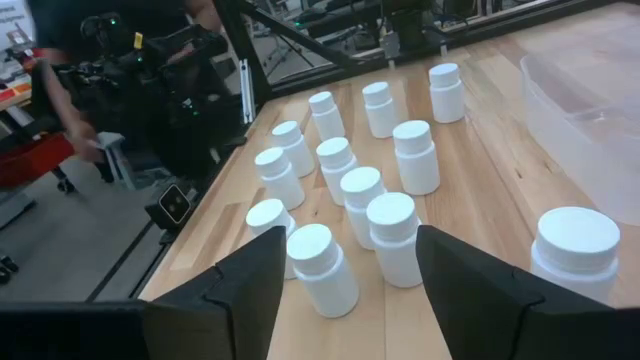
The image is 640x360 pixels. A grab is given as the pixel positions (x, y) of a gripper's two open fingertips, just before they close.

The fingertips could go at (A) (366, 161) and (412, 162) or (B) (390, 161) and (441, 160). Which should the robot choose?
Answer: B

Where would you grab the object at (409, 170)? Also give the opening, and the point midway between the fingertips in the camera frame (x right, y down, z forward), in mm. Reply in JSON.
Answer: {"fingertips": [[387, 161], [446, 149]], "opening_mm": 59, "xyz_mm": [98, -27, 334]}

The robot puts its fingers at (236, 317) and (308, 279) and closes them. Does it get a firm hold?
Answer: No

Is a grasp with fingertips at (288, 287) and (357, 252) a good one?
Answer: Yes

